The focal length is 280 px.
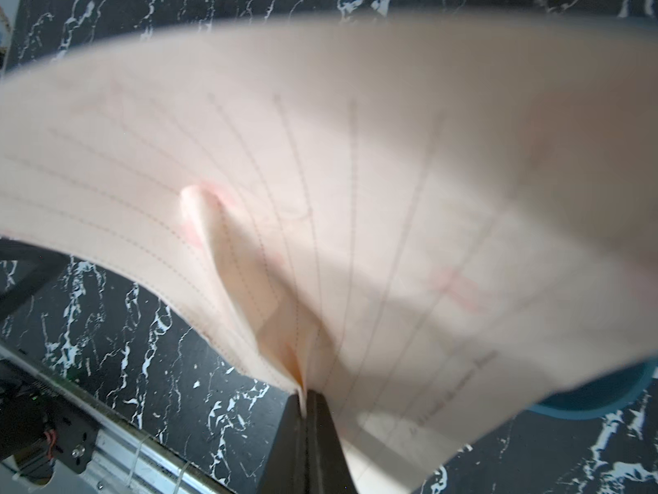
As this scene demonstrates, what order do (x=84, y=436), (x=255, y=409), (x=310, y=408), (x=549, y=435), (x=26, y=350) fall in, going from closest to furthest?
(x=310, y=408)
(x=549, y=435)
(x=255, y=409)
(x=84, y=436)
(x=26, y=350)

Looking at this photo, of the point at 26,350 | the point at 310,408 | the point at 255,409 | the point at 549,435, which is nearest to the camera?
the point at 310,408

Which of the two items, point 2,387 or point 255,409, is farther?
point 2,387

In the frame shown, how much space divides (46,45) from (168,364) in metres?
0.45

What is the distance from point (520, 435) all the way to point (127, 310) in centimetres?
44.7

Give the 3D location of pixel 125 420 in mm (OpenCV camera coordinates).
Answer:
(-274, 218, 348)

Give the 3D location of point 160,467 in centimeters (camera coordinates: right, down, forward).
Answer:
(-21.5, 26.2, 33.1)

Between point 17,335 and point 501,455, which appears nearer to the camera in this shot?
point 501,455

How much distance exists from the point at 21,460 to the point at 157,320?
27.5 centimetres

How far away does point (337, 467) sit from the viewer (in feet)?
0.20

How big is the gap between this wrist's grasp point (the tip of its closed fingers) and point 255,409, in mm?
253

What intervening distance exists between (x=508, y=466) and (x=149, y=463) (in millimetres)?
405

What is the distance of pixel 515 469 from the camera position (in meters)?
0.26

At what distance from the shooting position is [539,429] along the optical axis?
0.840ft

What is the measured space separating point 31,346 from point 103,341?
0.462 ft

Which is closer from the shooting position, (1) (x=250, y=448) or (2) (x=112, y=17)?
(1) (x=250, y=448)

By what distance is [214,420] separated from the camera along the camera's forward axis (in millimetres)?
313

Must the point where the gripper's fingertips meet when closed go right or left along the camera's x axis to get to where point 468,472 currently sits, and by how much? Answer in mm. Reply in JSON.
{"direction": "right", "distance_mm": 136}

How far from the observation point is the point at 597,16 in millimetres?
253

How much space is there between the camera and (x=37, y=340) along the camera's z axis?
0.37 metres

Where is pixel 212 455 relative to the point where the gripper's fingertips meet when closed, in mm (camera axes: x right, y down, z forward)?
(-131, 178, 219)

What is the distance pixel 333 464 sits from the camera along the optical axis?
6.3 cm

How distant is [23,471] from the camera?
1.142ft

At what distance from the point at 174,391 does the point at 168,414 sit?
0.03 metres

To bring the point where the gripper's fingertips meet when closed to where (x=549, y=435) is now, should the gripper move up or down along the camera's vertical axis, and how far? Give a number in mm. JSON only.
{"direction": "down", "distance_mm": 102}

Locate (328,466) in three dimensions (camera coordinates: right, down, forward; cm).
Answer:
(0.0, 4.7, 6.2)

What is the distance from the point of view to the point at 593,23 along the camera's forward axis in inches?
9.98
